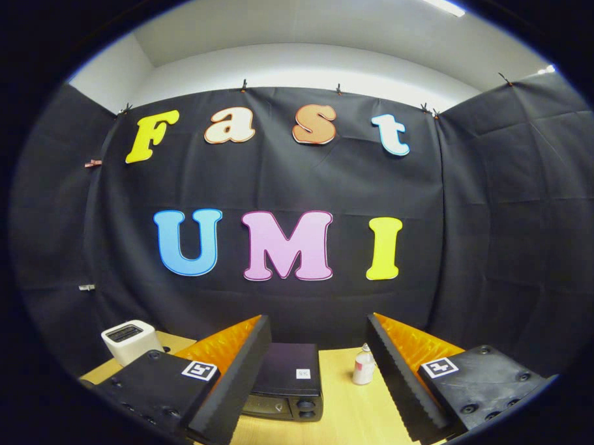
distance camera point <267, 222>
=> 0.885 m.
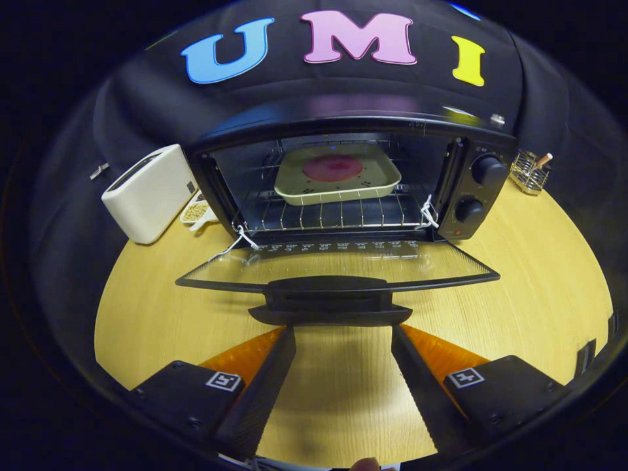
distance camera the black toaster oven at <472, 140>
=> 0.133 m.
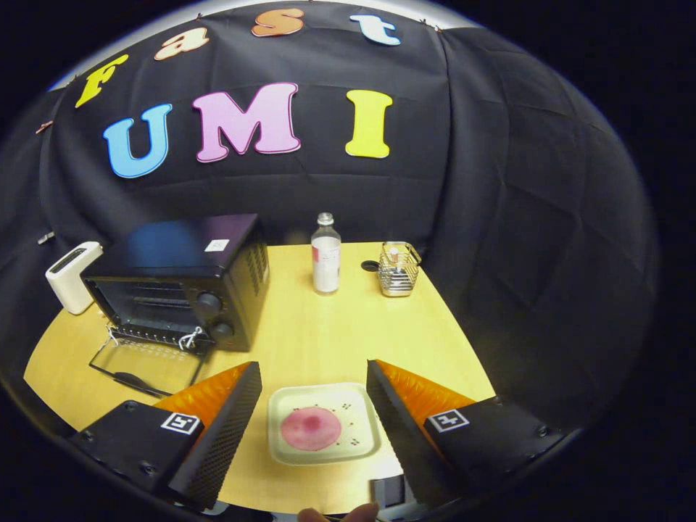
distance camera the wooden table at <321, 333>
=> 0.414 m.
